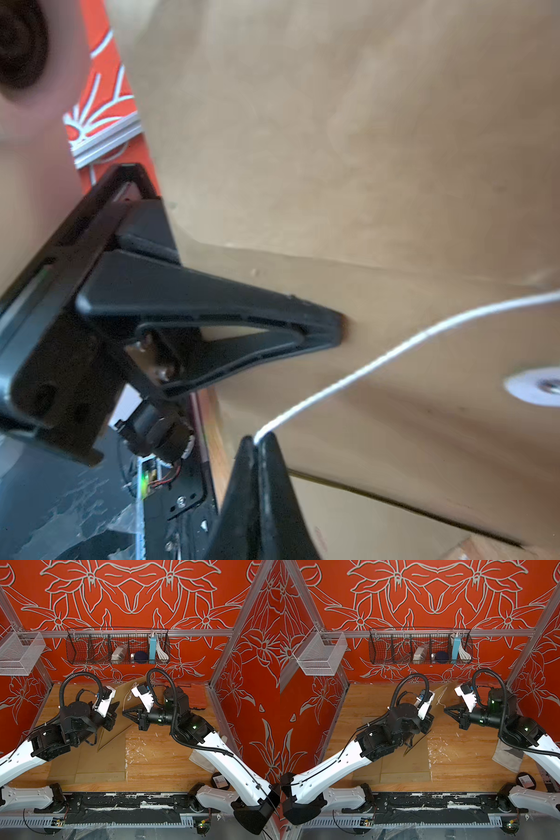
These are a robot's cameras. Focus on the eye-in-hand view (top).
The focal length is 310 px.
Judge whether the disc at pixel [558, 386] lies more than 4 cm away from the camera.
yes

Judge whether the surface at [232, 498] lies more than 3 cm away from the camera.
yes

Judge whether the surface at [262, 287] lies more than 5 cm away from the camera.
yes

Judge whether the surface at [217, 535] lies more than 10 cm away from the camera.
no

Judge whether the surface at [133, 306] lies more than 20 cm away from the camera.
no

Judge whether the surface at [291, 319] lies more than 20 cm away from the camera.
no

